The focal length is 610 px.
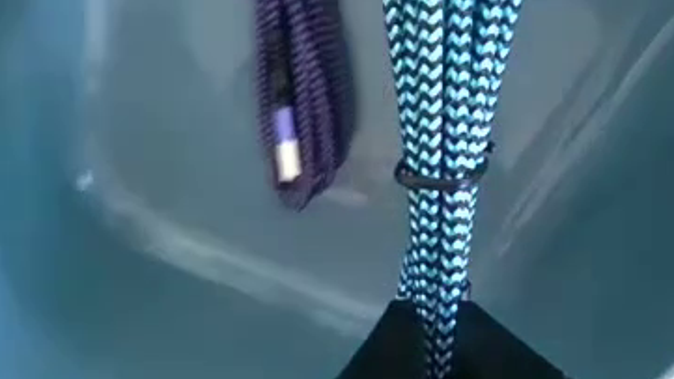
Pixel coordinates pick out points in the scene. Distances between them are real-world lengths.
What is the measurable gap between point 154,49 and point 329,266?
0.319 ft

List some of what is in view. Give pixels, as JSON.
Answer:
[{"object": "purple cable", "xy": [299, 60]}, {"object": "bundled blue braided USB cable", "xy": [428, 79]}]

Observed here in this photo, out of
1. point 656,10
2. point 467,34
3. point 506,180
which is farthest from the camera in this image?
point 506,180

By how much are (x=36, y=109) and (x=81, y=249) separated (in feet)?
0.177

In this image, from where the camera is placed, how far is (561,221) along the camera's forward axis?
0.191 meters

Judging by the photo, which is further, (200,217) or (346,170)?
(200,217)

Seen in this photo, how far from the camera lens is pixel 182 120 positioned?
20.5 centimetres

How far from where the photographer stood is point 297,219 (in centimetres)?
22.1

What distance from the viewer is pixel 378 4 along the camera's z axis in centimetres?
17.1

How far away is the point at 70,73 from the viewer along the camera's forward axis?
205mm

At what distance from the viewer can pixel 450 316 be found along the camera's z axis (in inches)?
3.62

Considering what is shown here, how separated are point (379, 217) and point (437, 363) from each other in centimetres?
12.2

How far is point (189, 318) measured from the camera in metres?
0.232

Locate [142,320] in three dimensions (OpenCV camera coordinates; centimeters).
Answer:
(-7.2, 4.9, 22.8)

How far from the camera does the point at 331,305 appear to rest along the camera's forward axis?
0.242 m

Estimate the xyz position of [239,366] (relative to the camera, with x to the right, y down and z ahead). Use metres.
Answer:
(-0.036, 0.066, 0.225)

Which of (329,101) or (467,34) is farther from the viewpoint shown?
(329,101)

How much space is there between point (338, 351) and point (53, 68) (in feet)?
0.465
